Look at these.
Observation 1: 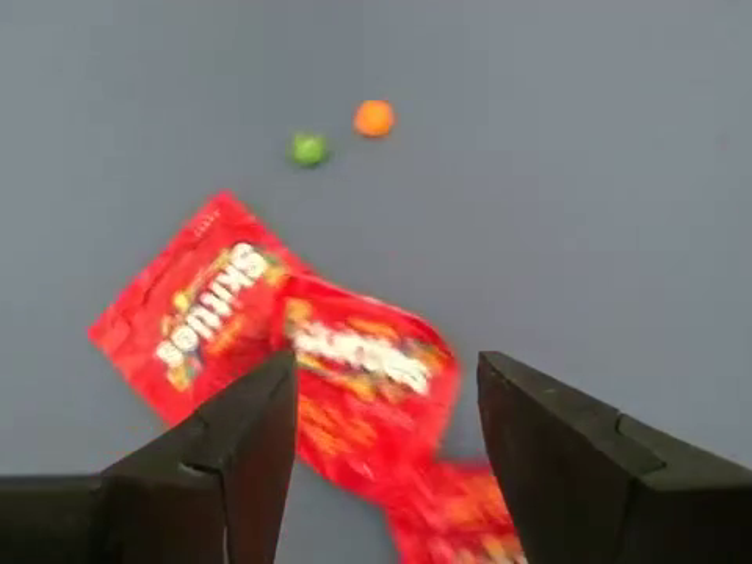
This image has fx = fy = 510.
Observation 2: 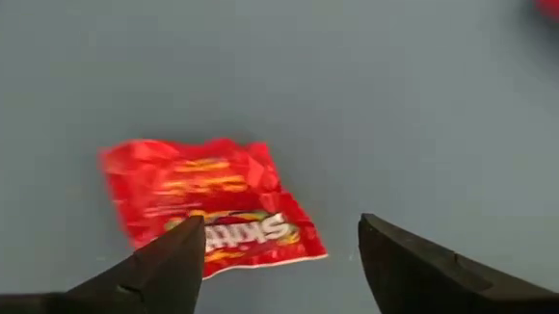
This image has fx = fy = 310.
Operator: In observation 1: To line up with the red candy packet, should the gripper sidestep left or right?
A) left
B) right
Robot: A
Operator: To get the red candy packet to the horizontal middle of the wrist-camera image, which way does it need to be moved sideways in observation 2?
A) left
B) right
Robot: B
